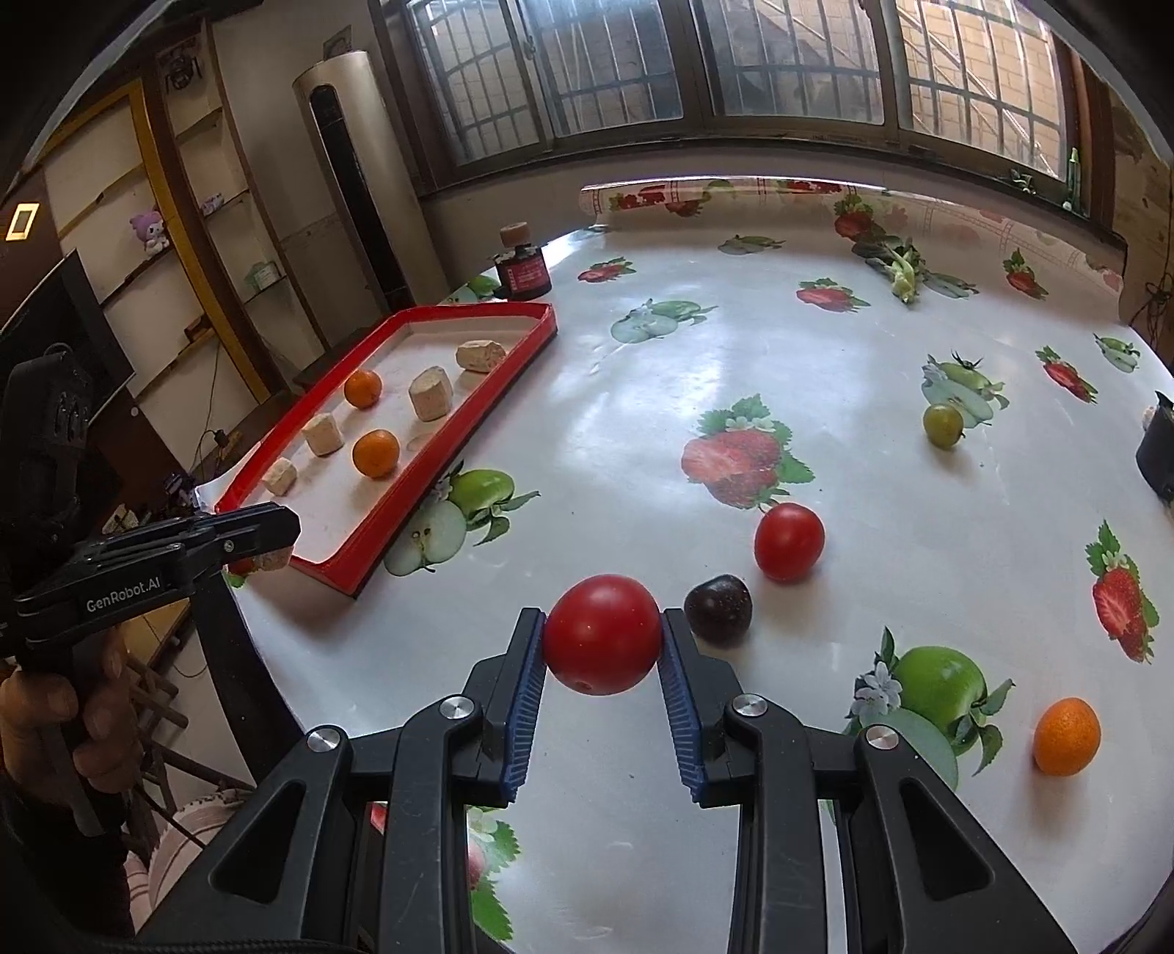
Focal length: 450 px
[request] If a plate must go to the left of both the red tomato @ x=601, y=637 and the orange @ x=376, y=452 in the image, which one must it go beside, the red tomato @ x=601, y=637 or the orange @ x=376, y=452?
[reply] The orange
[request] Suppose the orange @ x=376, y=452 and the red tomato @ x=601, y=637 were shifted, keeping their distances from the camera, so it looked straight through both. Which would be in front, the red tomato @ x=601, y=637 or the orange @ x=376, y=452?
[reply] The red tomato
[request] Printing this photo line by line beginning at the top, would the red tomato @ x=601, y=637 start printing earlier than the orange @ x=376, y=452?
[reply] No
[request] Swinging the camera left or right: which one points it more away from the orange @ x=376, y=452?
[reply] Right
[request] If each half of the frame held a separate inventory, which half's inventory, right or left, would contain the tray @ x=348, y=511?
[reply] Left
